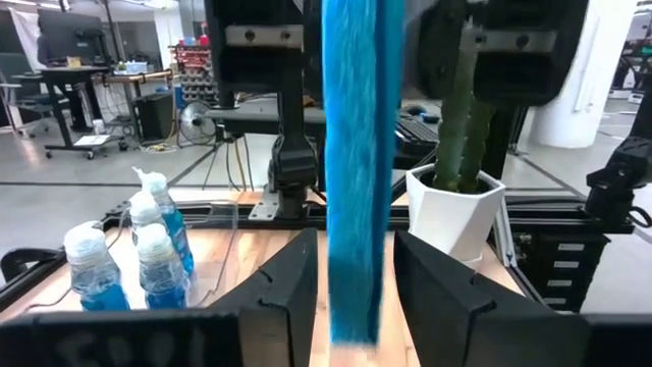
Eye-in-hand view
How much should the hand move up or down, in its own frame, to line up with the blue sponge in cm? In gripper coordinates, the vertical delta from the gripper's pointing axis to the blue sponge is 5.2 centimetres up.
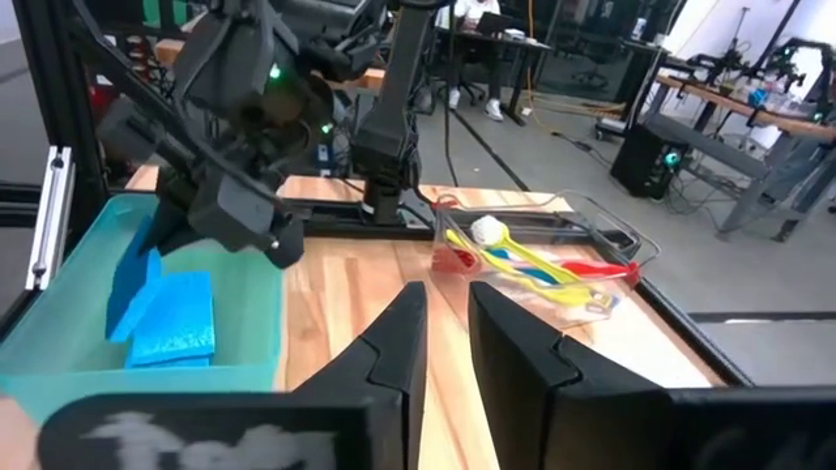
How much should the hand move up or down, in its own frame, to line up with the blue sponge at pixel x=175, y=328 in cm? In gripper coordinates, the vertical delta from the gripper's pointing axis to the blue sponge at pixel x=175, y=328 is 15.1 centimetres down.
